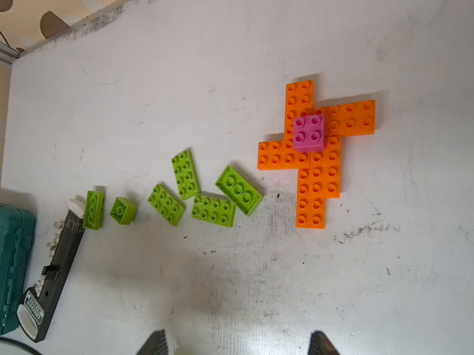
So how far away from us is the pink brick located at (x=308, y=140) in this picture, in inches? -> 10.3
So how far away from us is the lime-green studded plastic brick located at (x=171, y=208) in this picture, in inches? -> 14.5
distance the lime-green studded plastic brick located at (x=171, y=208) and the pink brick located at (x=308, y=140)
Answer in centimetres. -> 21.3
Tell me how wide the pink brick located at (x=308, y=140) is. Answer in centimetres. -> 3.0
